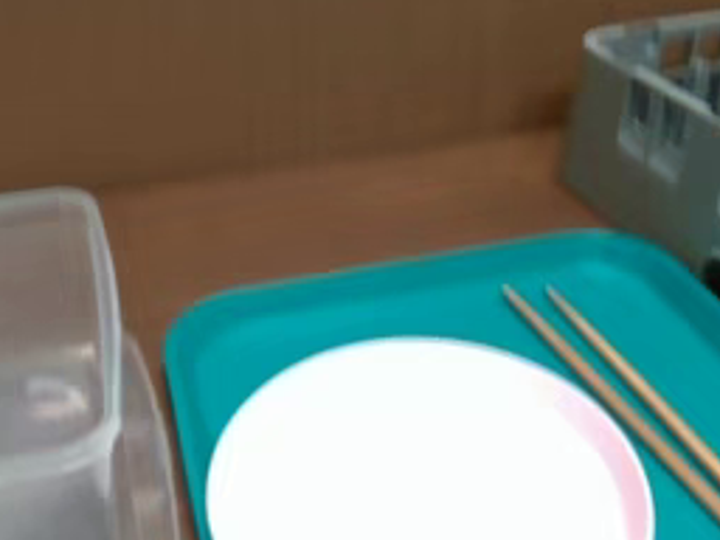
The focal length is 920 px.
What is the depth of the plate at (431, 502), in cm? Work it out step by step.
Real size ≈ 18.5 cm
Edges: (206, 511), (651, 511)
Size in pixels = 651 − 206 = 445 px
Depth = focal length × real size / size in pixels = 920 × 18.5 / 445 = 38.2 cm
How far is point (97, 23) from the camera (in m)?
0.594
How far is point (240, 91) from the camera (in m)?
0.645
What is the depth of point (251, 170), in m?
0.679
